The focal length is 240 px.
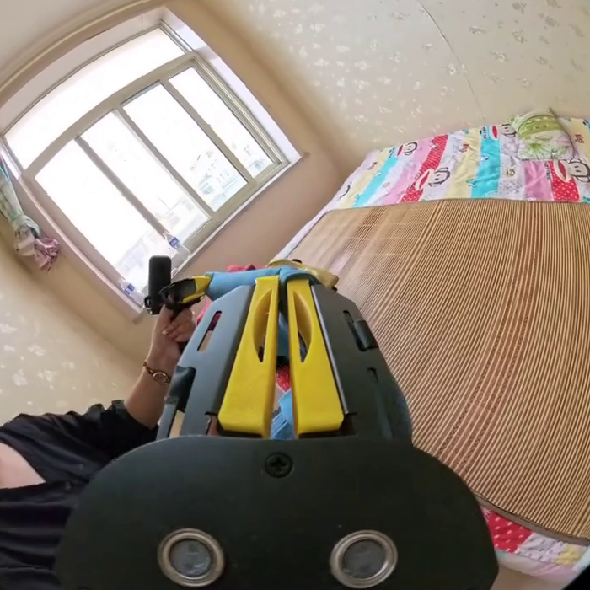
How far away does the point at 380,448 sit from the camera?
4.9 centimetres

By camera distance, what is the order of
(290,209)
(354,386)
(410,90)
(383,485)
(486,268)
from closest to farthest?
1. (383,485)
2. (354,386)
3. (486,268)
4. (410,90)
5. (290,209)

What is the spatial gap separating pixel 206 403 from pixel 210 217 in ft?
5.86

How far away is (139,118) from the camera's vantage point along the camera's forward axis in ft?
3.98

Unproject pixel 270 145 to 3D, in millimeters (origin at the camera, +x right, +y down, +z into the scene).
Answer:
(-196, -1274, 1766)

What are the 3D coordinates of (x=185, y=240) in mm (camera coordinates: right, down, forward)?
(-785, -389, 1559)

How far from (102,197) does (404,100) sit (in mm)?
2122

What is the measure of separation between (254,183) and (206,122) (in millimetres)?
652

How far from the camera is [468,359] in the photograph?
16.35 inches

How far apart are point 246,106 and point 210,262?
136.9 centimetres

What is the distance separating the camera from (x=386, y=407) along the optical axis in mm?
65

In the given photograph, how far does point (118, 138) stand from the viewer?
1.18 metres

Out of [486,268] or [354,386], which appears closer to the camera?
[354,386]

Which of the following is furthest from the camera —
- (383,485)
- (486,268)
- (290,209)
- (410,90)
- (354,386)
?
(290,209)

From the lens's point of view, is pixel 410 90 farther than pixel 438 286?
Yes

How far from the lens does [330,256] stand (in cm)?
101.2

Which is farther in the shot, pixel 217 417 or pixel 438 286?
pixel 438 286

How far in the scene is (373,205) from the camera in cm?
108.2

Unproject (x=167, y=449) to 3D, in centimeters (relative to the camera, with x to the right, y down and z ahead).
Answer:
(-3.0, 3.8, 4.5)

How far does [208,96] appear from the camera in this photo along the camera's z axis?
4.764 ft

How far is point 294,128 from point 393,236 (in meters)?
1.48

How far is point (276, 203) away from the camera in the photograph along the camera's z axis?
1720mm

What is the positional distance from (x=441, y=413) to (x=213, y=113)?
2257 mm
